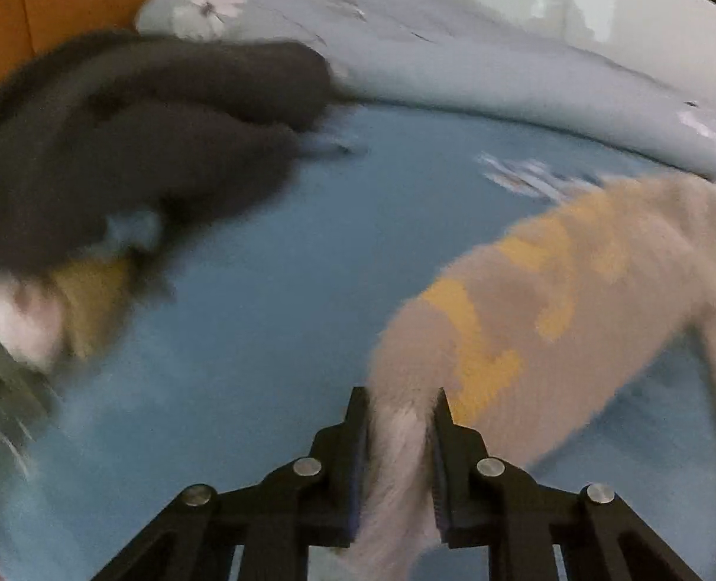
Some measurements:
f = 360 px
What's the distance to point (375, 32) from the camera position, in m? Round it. Depth: 0.57 m.
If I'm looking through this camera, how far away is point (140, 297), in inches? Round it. The camera is 9 in from point (140, 297).
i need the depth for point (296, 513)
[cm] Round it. I'd say 6 cm.
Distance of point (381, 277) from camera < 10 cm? No.
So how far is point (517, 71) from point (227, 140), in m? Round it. About 0.44 m, straight-line.
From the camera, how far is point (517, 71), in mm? About 439 mm from the camera.
